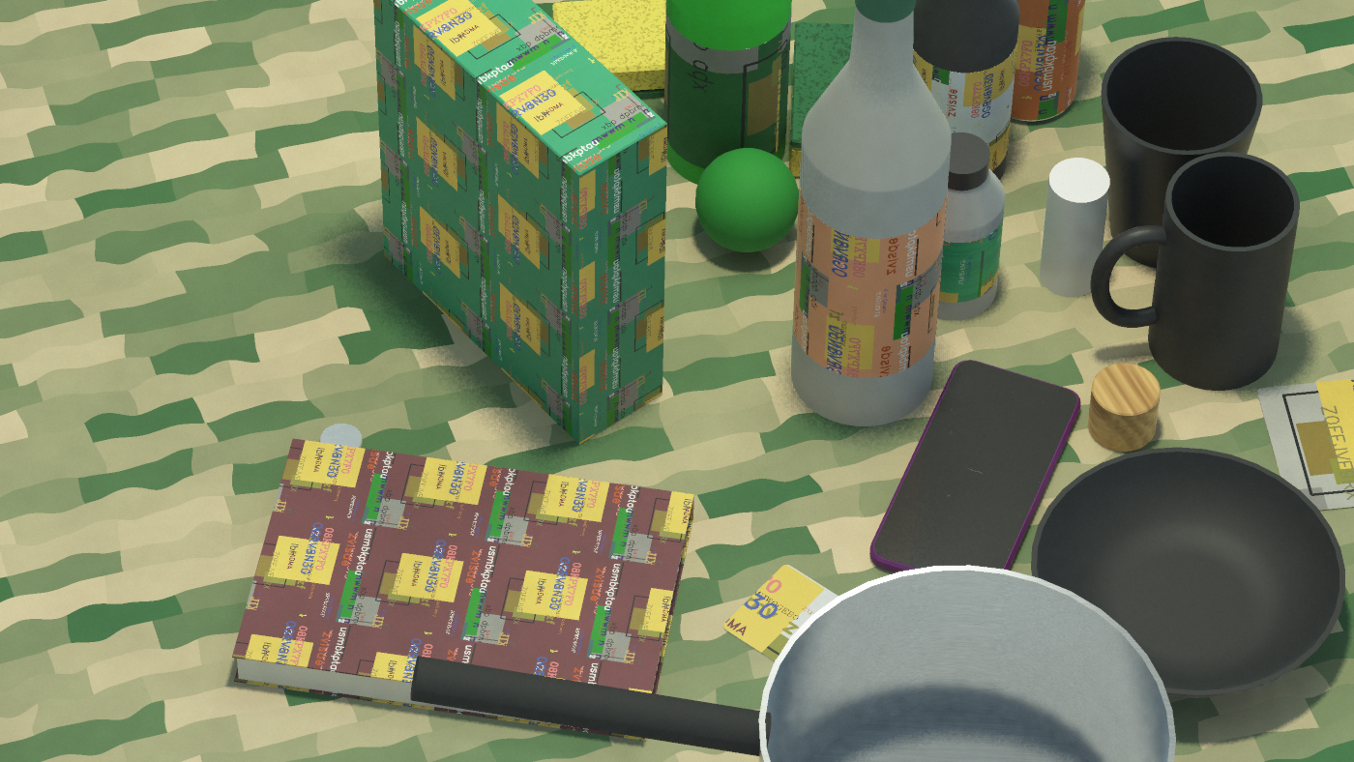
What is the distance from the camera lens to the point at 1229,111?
2833 mm

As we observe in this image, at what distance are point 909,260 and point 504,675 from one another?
13.43 inches

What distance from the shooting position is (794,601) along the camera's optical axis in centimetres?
270.5

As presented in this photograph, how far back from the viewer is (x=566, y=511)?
106.90 inches

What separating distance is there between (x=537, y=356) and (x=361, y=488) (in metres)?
0.12

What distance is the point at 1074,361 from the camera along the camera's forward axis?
2814mm

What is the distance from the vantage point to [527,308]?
273.8 centimetres

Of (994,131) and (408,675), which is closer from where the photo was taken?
(408,675)

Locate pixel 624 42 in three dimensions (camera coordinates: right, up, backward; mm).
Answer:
(-29, 189, -2926)

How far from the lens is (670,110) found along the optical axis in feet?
9.41

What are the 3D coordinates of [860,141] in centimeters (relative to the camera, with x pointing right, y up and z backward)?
(9.2, 12.0, -263.0)

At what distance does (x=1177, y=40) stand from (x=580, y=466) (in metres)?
0.40

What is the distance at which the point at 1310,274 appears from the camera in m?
2.86

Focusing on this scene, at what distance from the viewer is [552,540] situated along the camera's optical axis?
270.3cm

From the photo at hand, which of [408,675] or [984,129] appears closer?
[408,675]

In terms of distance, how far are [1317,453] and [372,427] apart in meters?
0.50
